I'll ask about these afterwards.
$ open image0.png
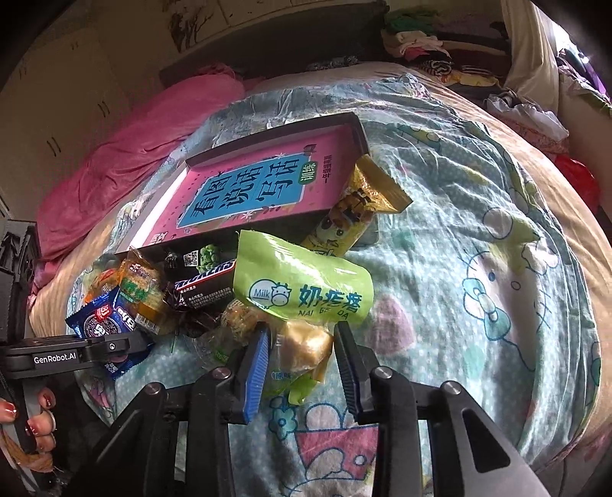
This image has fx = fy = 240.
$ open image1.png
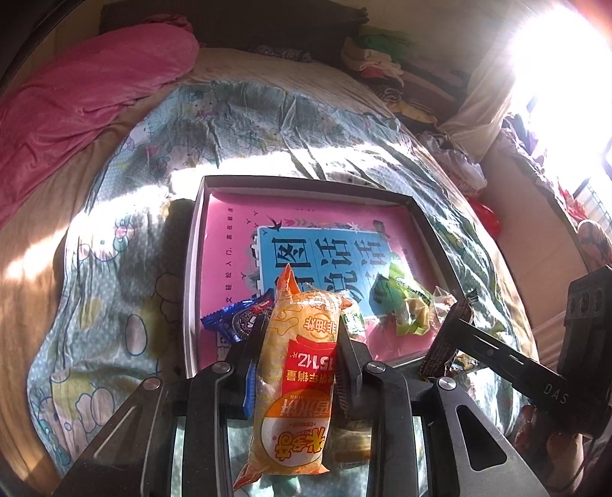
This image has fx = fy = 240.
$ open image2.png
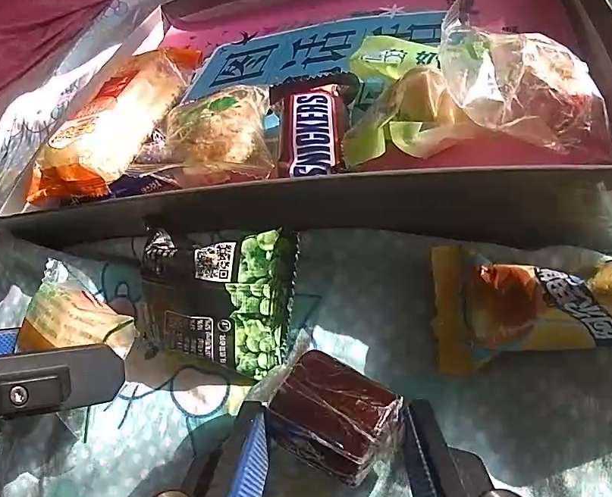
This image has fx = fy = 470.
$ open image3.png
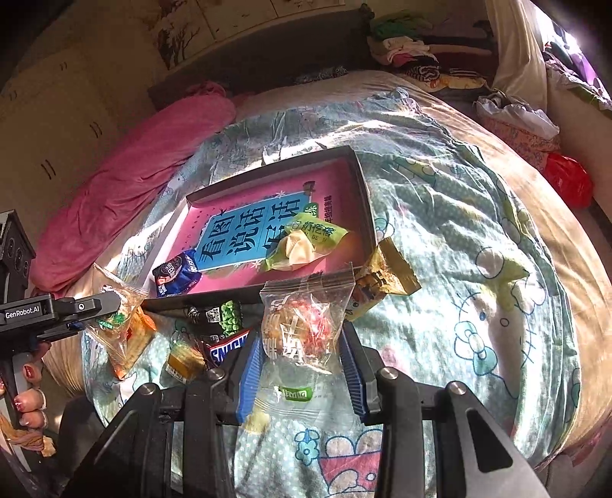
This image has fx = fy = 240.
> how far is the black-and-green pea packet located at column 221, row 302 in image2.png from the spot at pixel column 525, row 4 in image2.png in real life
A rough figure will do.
About 9 in.
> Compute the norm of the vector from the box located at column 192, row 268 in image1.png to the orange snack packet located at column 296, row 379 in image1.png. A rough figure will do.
About 6 in.
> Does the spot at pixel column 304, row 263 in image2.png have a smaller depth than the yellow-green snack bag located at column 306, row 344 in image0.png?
Nope.
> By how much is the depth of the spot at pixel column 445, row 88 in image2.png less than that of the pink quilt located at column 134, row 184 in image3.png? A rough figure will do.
16 in.
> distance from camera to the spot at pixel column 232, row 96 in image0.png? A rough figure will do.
About 33 in.
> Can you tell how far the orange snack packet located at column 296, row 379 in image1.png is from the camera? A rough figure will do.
About 3 in.
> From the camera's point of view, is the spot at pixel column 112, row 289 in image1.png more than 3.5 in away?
Yep.
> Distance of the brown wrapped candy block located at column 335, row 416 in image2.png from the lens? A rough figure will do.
About 4 in.
